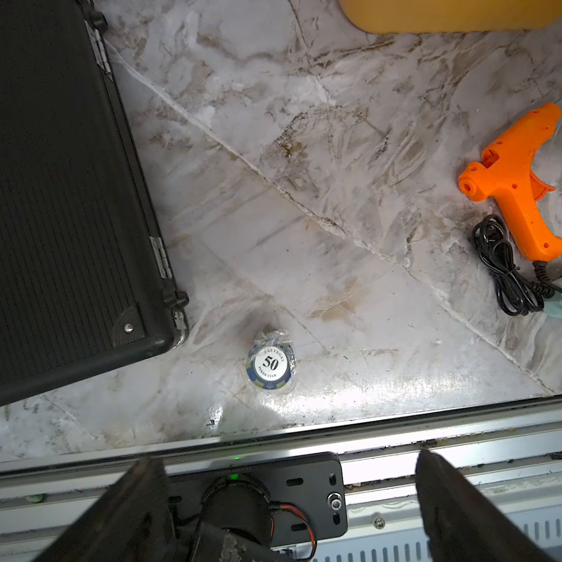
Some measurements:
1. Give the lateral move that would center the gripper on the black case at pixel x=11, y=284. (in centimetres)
19.6 to the left
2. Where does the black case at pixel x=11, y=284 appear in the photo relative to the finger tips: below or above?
above
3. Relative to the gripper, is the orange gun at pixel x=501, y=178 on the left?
nope
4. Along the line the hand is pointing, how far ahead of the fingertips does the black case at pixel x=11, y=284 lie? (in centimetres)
13.7
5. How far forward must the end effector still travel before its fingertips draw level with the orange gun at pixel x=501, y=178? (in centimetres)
22.8
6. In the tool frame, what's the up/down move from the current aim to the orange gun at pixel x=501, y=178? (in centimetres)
4.6 up
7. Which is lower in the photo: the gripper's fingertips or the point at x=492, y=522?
the point at x=492, y=522
